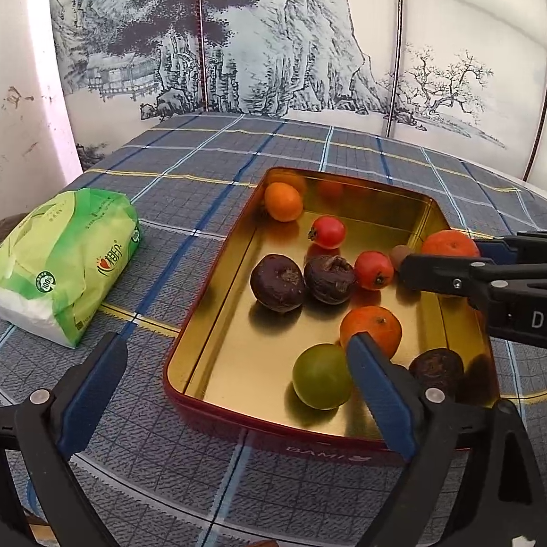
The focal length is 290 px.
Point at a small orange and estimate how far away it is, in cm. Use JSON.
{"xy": [284, 207], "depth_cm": 27.0}
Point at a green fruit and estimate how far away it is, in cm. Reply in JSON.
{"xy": [321, 377], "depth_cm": 13.3}
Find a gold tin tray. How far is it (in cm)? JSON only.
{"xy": [234, 354], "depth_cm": 17.9}
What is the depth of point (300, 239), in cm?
26.7
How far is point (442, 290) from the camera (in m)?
0.113
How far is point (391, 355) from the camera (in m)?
0.149
